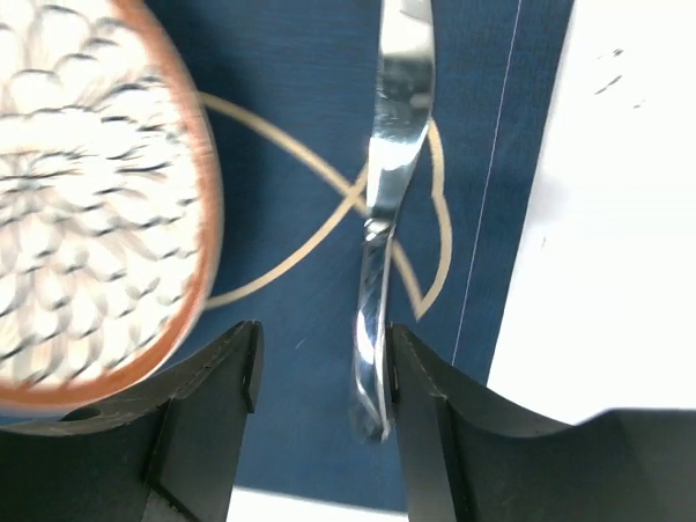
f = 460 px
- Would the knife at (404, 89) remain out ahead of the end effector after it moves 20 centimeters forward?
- nope
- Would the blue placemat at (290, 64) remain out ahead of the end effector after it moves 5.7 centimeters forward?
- yep
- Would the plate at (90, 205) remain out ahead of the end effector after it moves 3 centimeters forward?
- yep
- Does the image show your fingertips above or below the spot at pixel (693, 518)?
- The fingertips appear above the spot at pixel (693, 518) in the image.
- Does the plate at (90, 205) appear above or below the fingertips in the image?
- The plate at (90, 205) appears above the fingertips in the image.
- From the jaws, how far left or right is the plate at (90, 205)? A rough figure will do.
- For the plate at (90, 205): 11 centimeters to the left.
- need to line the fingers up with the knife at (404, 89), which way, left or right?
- I'd say right.
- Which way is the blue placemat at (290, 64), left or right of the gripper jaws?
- Left for the blue placemat at (290, 64).
